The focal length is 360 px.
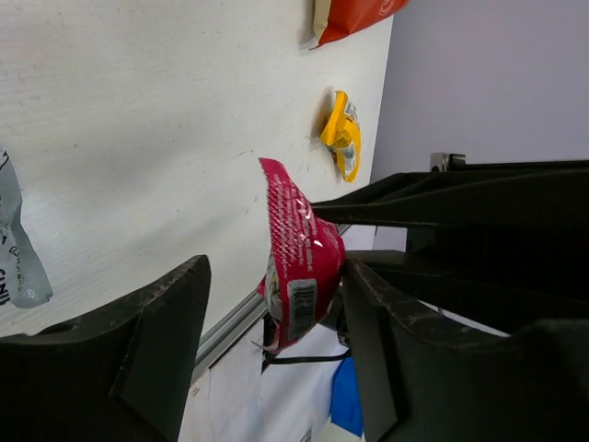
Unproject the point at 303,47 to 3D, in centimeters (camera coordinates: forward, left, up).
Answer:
(33.4, -1.5, 16.5)

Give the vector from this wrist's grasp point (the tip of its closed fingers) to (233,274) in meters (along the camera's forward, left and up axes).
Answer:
(0.197, 0.047, -0.031)

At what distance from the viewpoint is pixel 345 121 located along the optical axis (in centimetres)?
39.8

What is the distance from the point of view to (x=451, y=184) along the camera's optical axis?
0.171m

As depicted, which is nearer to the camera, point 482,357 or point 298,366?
point 482,357

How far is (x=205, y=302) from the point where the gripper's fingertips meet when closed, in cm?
3.1

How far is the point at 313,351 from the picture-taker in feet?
2.160

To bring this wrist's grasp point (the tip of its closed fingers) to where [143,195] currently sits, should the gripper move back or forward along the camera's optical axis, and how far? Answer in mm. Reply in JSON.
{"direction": "forward", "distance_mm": 78}

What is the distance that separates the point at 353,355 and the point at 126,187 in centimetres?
16.7

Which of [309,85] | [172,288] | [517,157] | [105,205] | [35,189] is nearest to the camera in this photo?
[172,288]

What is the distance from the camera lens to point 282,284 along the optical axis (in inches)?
4.78

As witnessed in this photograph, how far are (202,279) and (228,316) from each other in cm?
24.0

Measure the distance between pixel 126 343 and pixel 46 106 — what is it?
0.144 m

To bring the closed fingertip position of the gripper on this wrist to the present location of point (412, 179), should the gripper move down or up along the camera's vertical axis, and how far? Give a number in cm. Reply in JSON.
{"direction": "up", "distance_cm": 4.1}

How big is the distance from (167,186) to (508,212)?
0.197 meters

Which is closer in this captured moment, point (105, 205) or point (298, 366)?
point (105, 205)

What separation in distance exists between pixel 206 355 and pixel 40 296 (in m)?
0.203

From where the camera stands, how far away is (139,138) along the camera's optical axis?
21.3cm

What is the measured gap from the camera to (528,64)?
19.64 inches

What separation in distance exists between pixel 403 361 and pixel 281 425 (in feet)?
2.148

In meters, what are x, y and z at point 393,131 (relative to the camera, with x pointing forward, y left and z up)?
(0.636, -0.187, 0.165)

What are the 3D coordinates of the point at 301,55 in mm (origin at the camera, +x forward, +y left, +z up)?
(335, -13, 157)

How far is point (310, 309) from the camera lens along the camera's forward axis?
131 mm

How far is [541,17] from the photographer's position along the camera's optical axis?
472 millimetres

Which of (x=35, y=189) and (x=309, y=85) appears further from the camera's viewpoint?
(x=309, y=85)

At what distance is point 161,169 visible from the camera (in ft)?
0.769

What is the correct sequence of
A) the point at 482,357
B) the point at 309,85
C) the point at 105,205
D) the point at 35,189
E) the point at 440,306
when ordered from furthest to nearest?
1. the point at 309,85
2. the point at 105,205
3. the point at 35,189
4. the point at 440,306
5. the point at 482,357
